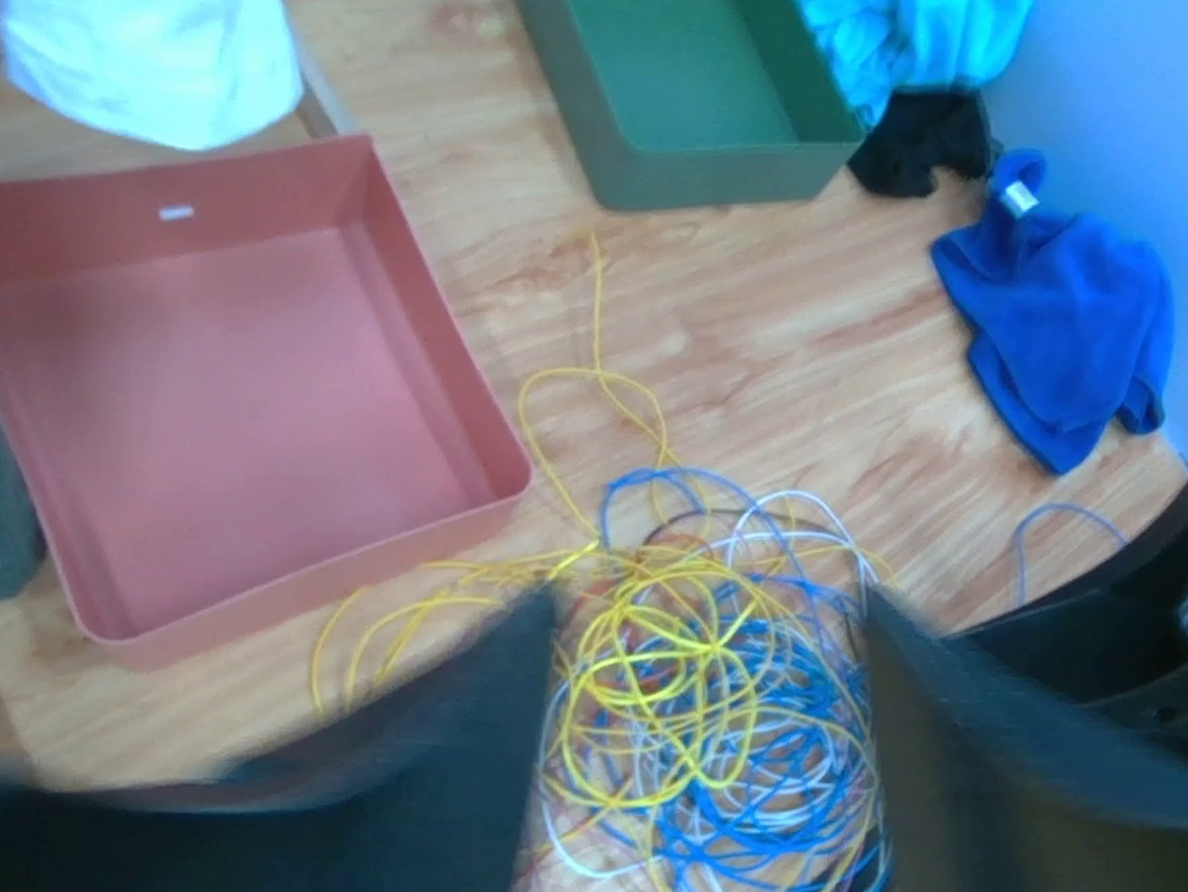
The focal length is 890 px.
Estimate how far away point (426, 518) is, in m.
0.434
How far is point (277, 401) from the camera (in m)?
0.426
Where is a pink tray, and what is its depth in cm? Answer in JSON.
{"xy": [268, 446], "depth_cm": 41.7}
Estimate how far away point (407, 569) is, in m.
0.418
